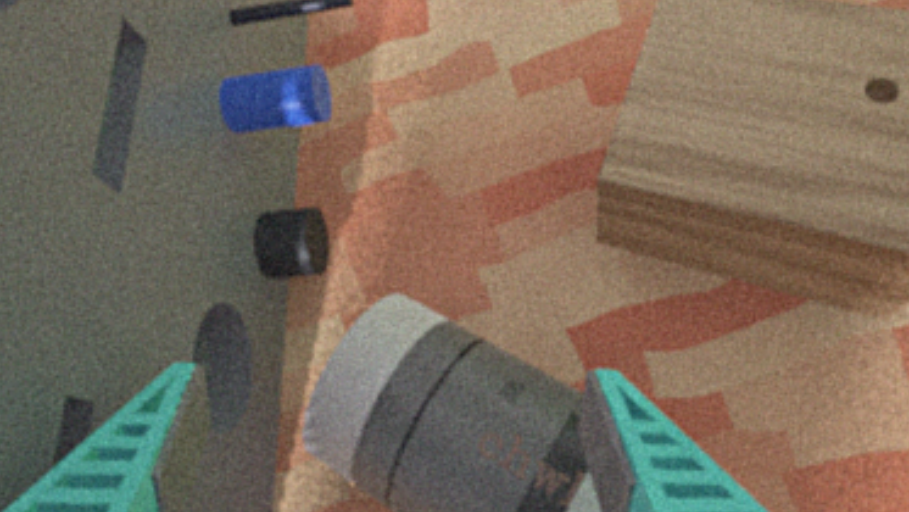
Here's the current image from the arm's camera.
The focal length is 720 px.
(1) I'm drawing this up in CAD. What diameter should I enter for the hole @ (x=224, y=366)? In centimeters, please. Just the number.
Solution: 3.3
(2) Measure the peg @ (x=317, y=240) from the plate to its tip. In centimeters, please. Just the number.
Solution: 1.6
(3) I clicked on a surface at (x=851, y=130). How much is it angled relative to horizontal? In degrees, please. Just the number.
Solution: 0
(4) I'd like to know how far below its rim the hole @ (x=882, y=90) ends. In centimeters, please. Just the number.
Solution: 0.5
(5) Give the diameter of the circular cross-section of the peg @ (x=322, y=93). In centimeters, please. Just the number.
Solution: 1.6
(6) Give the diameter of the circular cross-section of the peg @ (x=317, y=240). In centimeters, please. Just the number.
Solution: 2.1
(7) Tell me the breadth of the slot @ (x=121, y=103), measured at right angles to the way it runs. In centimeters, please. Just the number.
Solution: 1.0
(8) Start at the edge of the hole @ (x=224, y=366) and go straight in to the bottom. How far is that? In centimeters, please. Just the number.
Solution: 1.3
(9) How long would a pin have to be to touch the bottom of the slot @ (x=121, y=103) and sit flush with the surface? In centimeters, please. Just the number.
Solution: 0.7
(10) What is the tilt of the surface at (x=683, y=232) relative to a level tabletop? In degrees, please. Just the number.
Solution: 90
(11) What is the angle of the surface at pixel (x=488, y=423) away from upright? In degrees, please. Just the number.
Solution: 78
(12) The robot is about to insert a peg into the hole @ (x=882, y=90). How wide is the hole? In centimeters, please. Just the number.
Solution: 0.7
